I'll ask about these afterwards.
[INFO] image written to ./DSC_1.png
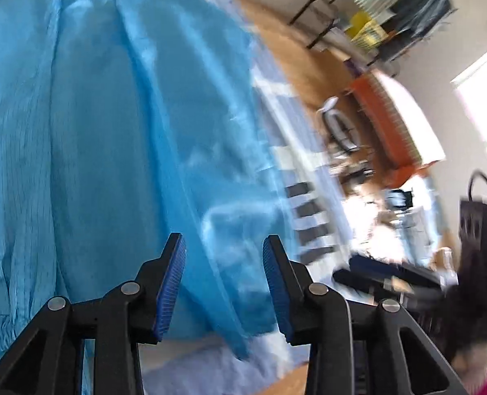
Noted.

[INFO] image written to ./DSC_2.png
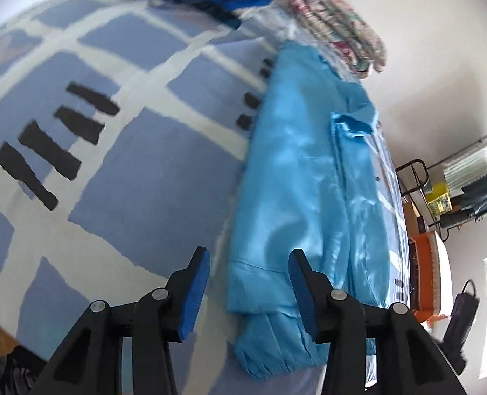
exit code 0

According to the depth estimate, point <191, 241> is 6 in from the camera.
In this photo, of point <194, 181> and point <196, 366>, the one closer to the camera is point <196, 366>.
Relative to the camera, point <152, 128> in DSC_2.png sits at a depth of 7 in.
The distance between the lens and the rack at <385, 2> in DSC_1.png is 50 in.
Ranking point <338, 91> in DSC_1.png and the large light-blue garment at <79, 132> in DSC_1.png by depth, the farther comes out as point <338, 91> in DSC_1.png.
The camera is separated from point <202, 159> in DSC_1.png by 10 in.
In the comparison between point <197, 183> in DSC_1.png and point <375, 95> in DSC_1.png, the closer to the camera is point <197, 183> in DSC_1.png.
